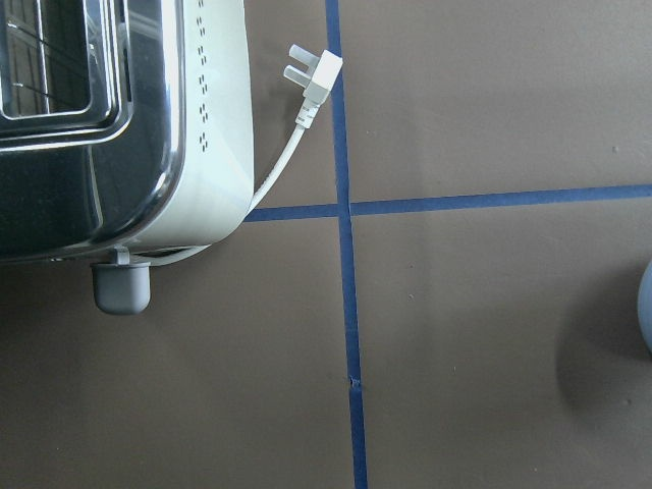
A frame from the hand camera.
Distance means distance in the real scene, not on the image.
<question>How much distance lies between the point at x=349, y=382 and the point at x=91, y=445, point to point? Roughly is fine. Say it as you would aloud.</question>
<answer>Two hundred ten millimetres</answer>
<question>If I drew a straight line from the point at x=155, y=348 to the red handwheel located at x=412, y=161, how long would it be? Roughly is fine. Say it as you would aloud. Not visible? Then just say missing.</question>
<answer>missing</answer>
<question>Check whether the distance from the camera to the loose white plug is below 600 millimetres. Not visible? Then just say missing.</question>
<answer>Yes</answer>
